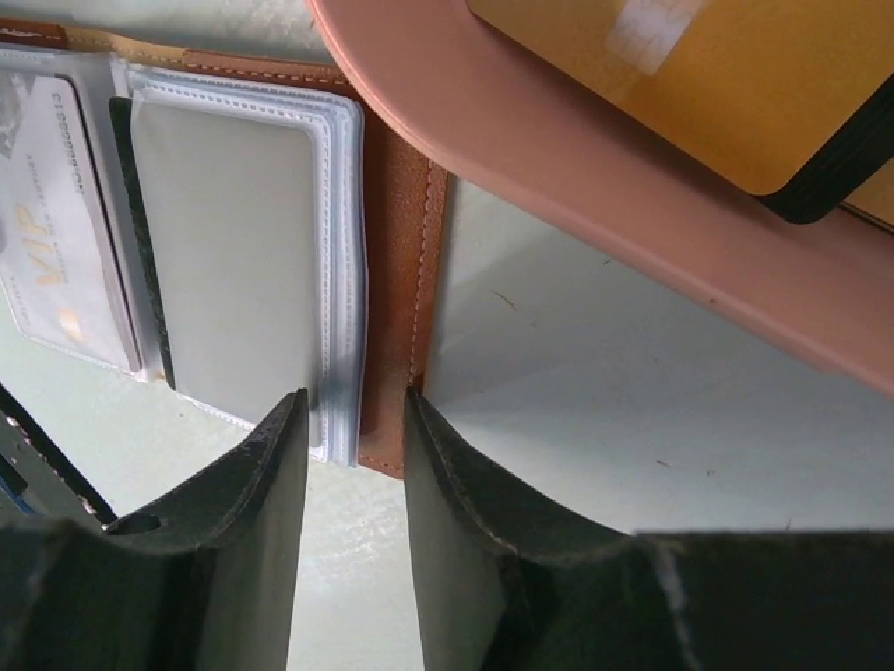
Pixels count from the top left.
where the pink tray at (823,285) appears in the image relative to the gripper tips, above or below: above
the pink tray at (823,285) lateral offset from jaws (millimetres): 56 to the right
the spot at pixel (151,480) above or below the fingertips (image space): below
